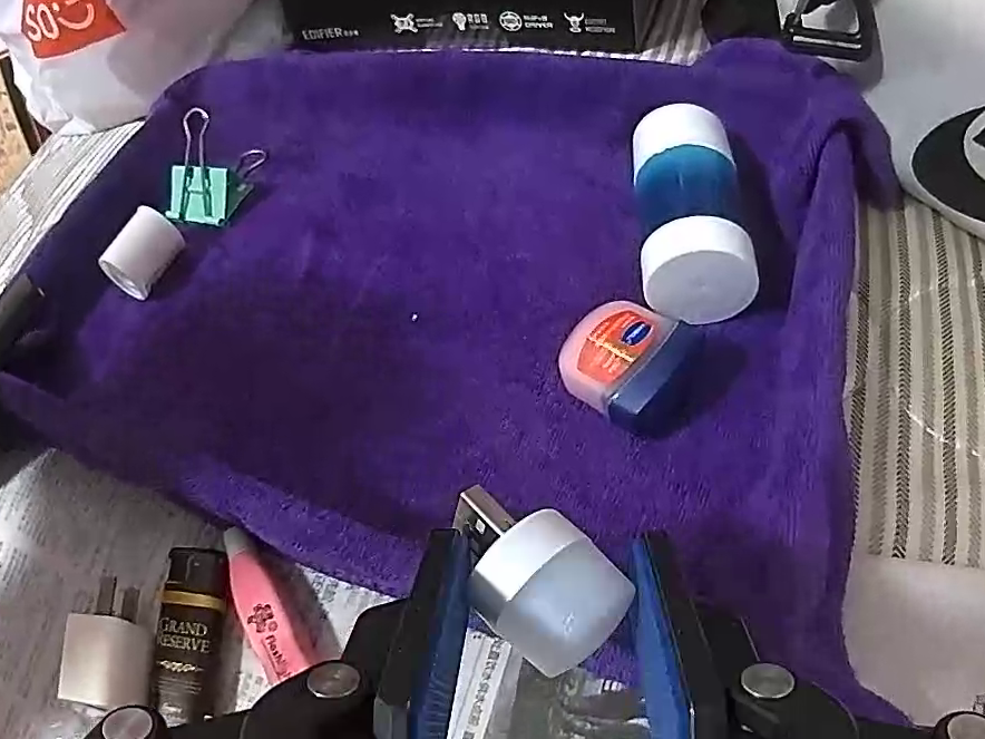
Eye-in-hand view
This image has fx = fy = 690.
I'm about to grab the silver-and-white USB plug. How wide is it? around 2.3 cm
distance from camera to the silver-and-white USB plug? around 11.0 cm
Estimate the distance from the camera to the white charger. around 15.7 cm
